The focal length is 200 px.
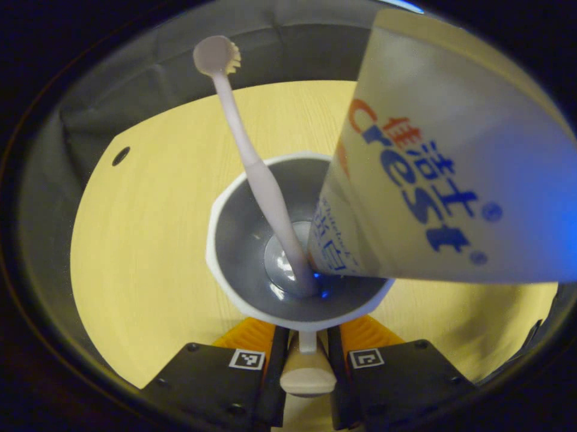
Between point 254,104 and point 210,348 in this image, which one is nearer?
point 210,348

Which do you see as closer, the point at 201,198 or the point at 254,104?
the point at 201,198

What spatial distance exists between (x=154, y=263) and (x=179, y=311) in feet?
0.224

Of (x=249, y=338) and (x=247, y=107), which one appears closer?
(x=249, y=338)

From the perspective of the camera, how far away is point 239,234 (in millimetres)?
114

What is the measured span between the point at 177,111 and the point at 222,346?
18.90 inches

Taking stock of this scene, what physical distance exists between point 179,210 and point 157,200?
0.167 feet

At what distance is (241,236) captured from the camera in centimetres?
11.7

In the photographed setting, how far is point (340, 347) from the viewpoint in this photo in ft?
0.238

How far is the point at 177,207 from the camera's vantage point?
20.2cm

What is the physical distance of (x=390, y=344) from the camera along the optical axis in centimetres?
6.7

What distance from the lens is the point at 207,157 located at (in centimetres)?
23.4

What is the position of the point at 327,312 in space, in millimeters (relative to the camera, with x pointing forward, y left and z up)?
(84, -19, -55)

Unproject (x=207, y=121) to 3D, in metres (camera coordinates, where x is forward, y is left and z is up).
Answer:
(0.279, 0.146, 0.189)

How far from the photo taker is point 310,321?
73 millimetres

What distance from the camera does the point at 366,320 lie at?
0.094m

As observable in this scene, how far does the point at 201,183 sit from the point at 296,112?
0.622ft
